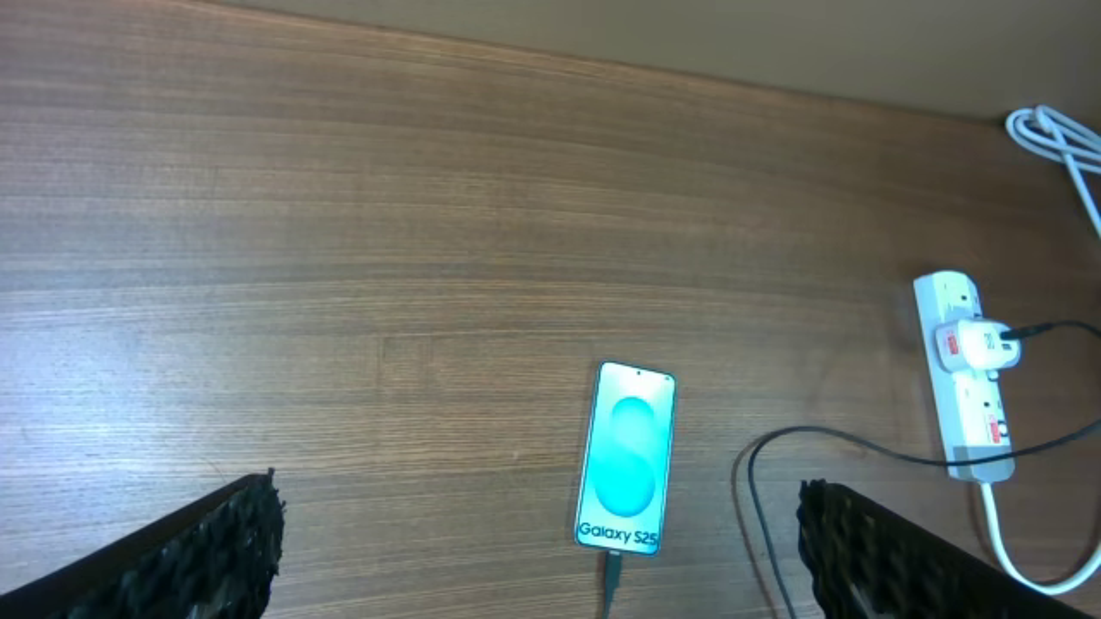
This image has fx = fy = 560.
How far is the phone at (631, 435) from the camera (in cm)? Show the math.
Physical size ≈ 14.3 cm
Edge pixels: (615, 548), (641, 368)
Apparent size = √((641 − 615)² + (548 − 368)²) = 182 px
Distance = focal length × physical size ÷ apparent size = 560 × 14.3 ÷ 182 = 44.0 cm
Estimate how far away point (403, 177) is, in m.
0.471
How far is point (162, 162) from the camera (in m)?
0.424
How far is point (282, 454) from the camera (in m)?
0.393
